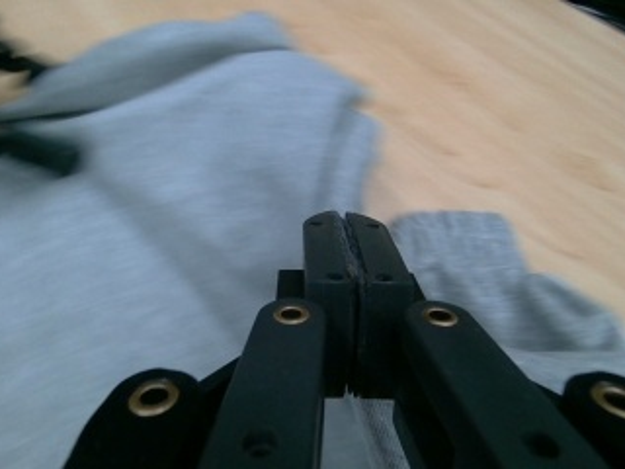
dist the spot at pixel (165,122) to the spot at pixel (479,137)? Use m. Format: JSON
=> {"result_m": 0.210}
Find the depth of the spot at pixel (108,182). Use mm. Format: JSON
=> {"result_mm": 247}
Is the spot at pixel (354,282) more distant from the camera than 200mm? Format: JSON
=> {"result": false}
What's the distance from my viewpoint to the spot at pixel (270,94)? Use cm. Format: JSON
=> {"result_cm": 27.3}
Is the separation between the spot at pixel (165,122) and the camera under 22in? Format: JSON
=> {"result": true}
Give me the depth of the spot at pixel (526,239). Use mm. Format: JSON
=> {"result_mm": 249}
